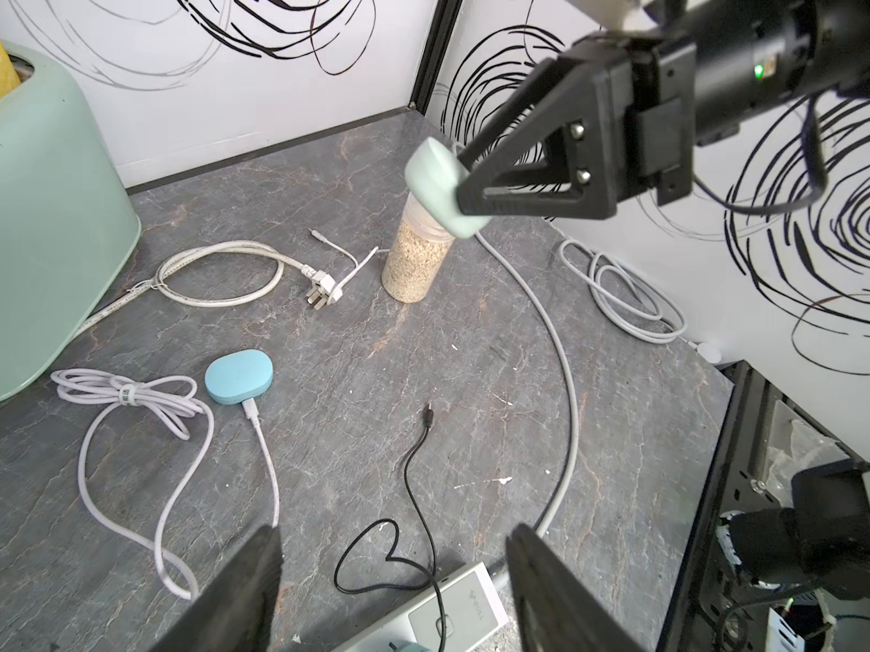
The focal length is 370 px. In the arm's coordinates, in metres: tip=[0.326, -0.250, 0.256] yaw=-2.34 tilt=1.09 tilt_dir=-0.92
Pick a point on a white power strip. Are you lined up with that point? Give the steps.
White power strip: at (477, 614)
Spot straight below the gripper: (310, 576)
Offset right in the image ≈ 0.129 m
Offset up in the image ≈ -0.024 m
Image right, in the arm's axes = (cos(yaw), sin(yaw)) = (cos(-2.34), sin(-2.34)) = (-0.696, -0.718)
Image up, in the arm's axes = (-sin(yaw), cos(yaw)) = (0.718, -0.696)
Move = offset right × image right + offset up × image up = 0.129 × (-0.696, -0.718) + (-0.024) × (0.718, -0.696) = (-0.107, -0.076) m
Goal = tip + move = (0.326, -0.250) + (-0.107, -0.076) = (0.219, -0.326) m
Length of the move = √((-0.107)² + (-0.076)²) = 0.131 m
Lined up (within 0.02 m)? 0.131 ≥ 0.02, so no
